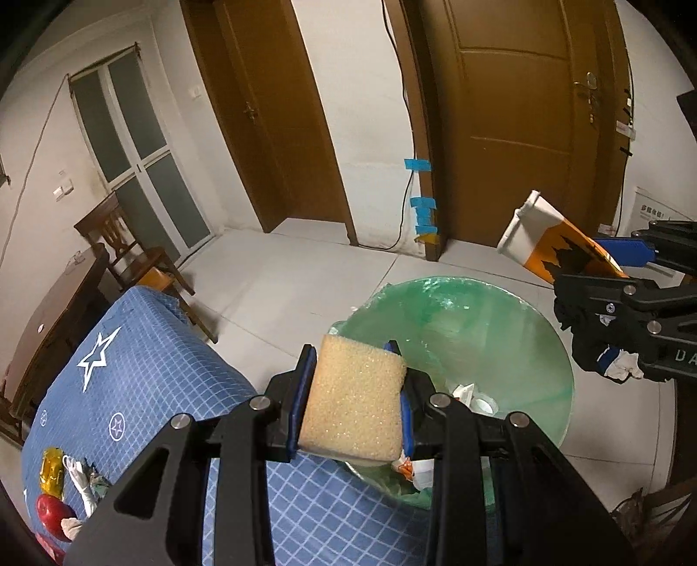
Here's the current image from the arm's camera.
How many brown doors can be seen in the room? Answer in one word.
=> Two
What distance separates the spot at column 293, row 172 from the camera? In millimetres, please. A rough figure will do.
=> approx. 1780 millimetres
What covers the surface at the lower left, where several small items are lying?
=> It is covered by a blue cloth with a white grid and star pattern.
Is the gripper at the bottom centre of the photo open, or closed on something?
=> Closed on a sponge
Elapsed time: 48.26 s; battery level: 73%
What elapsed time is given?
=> The elapsed time is 48.26 s.
